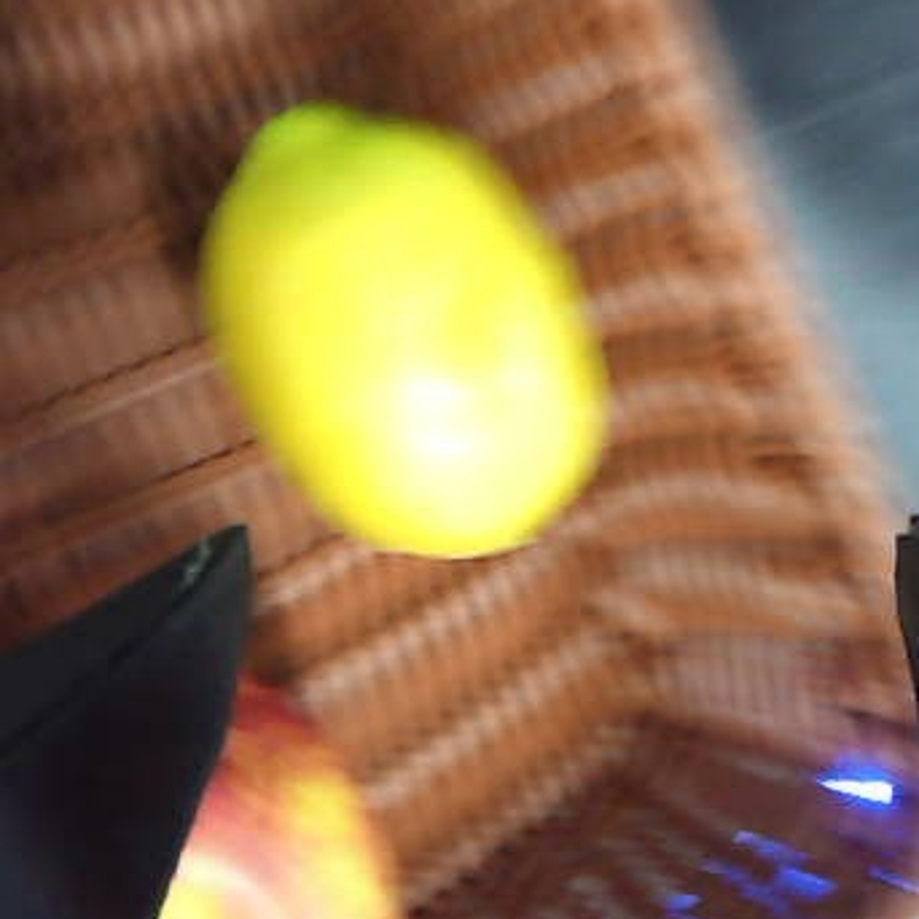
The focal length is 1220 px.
> Determine if the end effector, advanced 4.2 inches along its pointing direction, would still be short of the lemon @ (404, 334). (yes/no)
no
> How much should the hand move in the plane at right angles to the fingers to point right at the lemon @ (404, 334)? I need it in inches. Roughly is fine. Digits only. Use signs: + is right and up.
[-1, 0]
